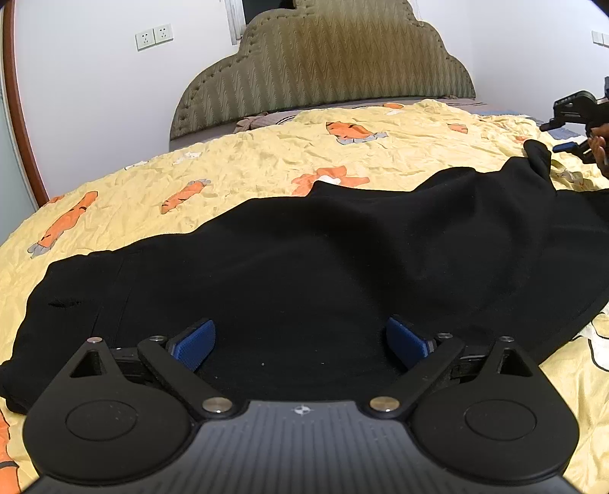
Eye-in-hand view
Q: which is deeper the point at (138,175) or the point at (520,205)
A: The point at (138,175)
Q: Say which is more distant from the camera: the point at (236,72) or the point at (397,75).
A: The point at (397,75)
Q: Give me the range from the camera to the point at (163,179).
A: 44.2cm
